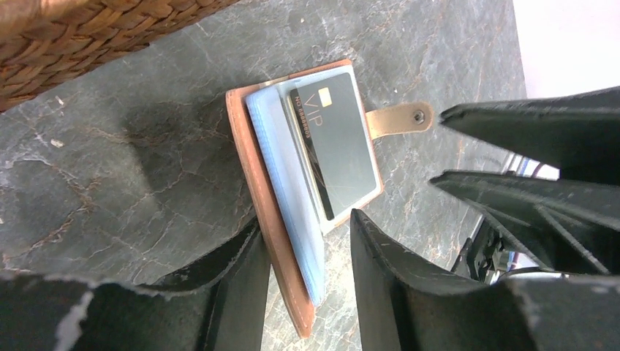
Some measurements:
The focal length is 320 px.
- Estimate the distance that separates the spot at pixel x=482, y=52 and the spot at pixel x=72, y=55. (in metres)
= 0.449
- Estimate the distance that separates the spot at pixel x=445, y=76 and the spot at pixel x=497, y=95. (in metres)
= 0.173
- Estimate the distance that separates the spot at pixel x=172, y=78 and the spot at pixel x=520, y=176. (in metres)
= 0.152
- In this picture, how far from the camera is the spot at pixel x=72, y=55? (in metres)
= 0.089
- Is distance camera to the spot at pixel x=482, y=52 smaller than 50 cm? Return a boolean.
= true
